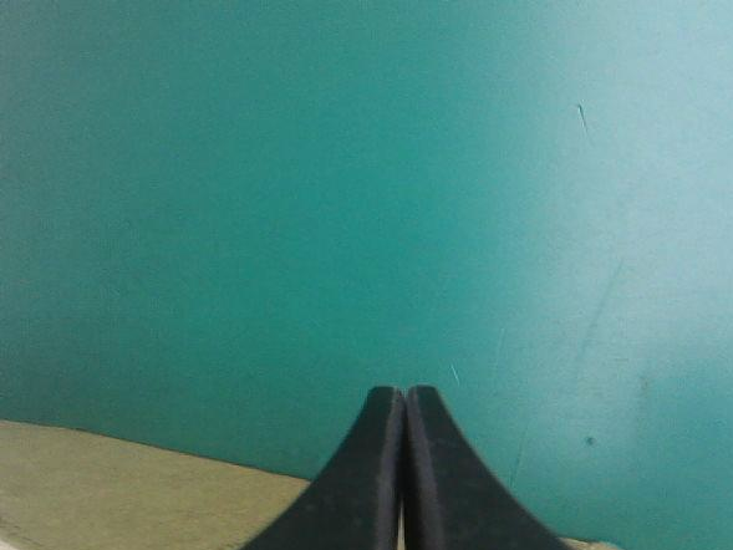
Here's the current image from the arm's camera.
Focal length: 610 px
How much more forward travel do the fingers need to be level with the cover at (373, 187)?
26.8 centimeters.

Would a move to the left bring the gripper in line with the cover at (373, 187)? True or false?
True.

